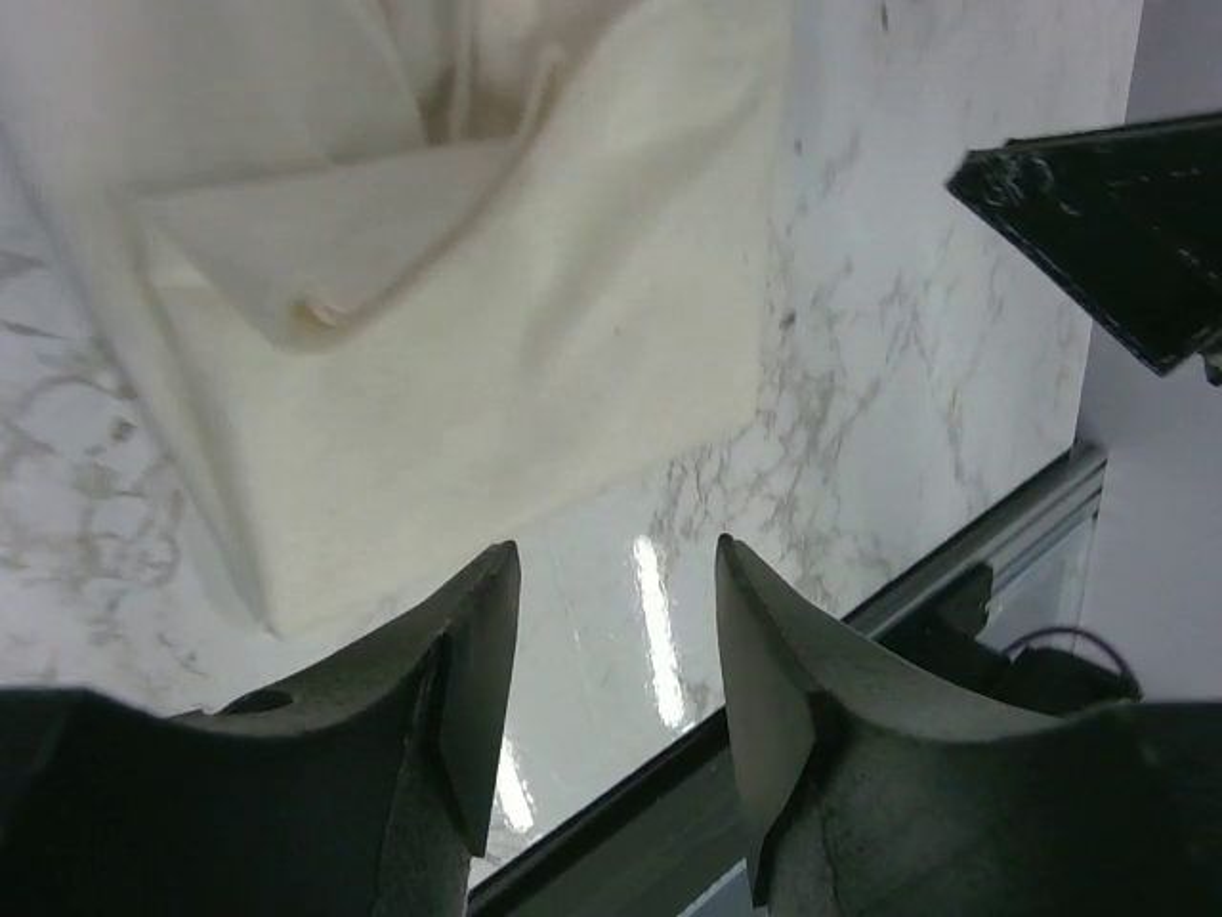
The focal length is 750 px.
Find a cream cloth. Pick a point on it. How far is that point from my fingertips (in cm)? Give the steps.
Where the fingertips would meet: at (612, 555), depth ≈ 14.9 cm
Cream cloth: at (417, 262), depth ≈ 23.3 cm
Ahead = object depth − fingertip depth = 23.3 − 14.9 = 8.4 cm
Right of the fingertips ≈ -6.2 cm
Down from the fingertips ≈ -8.1 cm
Total distance = √(ahead² + right² + down²) = √(8.4² + (-6.2)² + (-8.1)²) = 13.2 cm
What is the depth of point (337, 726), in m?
0.059
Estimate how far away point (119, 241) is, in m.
0.211
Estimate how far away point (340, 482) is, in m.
0.254
